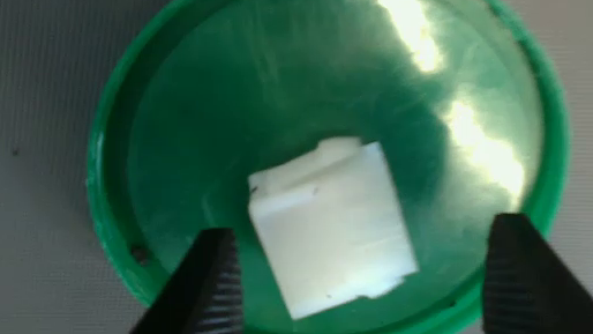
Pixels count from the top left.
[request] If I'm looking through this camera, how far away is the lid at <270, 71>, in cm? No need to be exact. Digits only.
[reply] 12
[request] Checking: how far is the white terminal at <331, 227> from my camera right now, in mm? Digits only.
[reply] 126
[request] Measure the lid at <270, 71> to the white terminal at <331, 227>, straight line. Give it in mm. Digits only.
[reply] 30
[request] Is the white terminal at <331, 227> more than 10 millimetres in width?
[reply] yes
